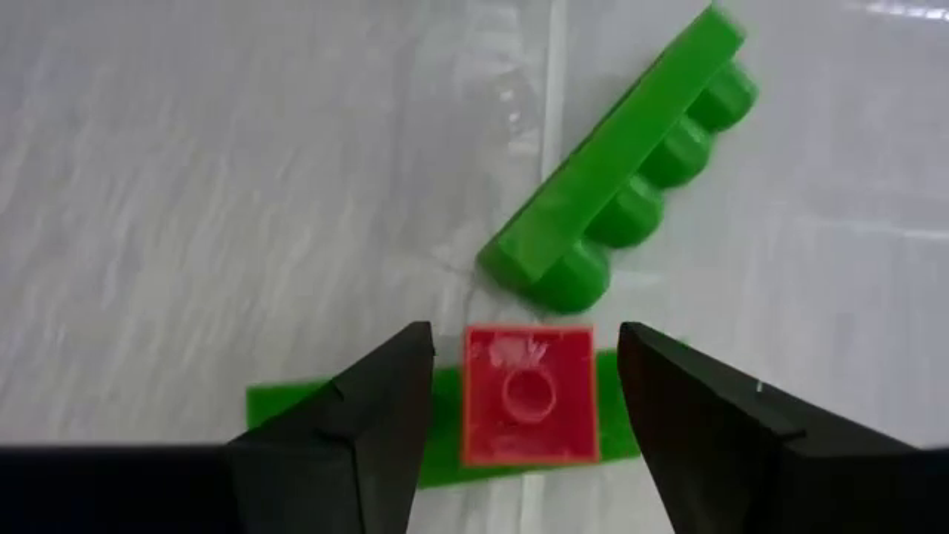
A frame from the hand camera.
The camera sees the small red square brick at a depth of 11.2 centimeters.
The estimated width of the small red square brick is 3.1 centimeters.
